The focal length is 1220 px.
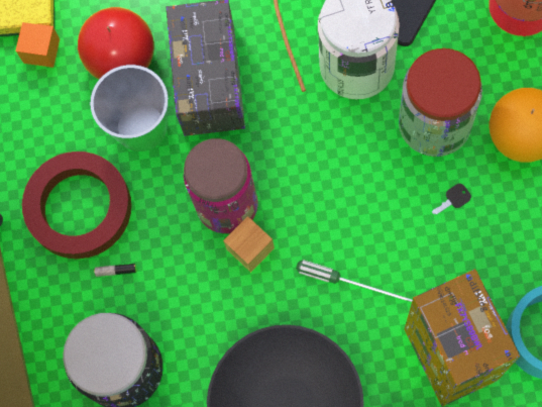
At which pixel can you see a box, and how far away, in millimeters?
(459,337), 1111 millimeters

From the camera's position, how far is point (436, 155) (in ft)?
4.357

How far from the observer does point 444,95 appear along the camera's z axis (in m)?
1.226

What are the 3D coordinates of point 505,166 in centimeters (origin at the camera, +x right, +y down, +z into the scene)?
(25.7, -4.1, 133.2)

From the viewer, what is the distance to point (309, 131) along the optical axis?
1.355 m

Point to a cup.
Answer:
(131, 107)

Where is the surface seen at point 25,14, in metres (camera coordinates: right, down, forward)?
(-0.278, -0.214, 1.387)

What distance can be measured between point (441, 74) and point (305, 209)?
21.7cm

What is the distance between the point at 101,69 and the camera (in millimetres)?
1327

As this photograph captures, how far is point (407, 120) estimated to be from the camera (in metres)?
1.280

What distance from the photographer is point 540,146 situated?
127.5 centimetres

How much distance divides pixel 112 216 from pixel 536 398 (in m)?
0.489

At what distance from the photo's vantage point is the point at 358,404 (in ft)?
4.022

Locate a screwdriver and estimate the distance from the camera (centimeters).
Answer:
[333, 276], 129.4 centimeters

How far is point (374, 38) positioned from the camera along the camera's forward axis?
1240 mm
